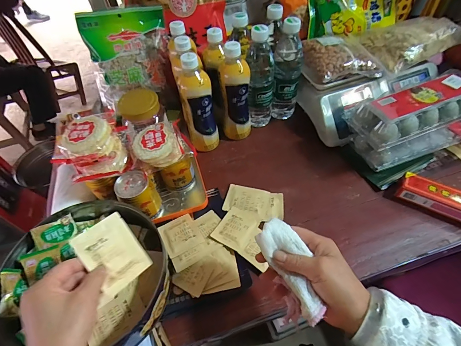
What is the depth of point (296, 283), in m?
0.288
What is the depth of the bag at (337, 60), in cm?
56.1
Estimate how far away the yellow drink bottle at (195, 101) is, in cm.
53.5
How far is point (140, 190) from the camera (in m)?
0.453
